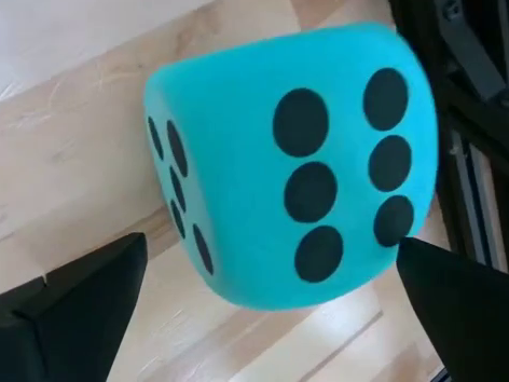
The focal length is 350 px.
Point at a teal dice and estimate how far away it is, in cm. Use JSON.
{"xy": [291, 119], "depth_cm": 8.6}
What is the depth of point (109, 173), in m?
0.15
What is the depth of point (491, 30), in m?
0.20
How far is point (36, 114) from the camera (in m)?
0.13
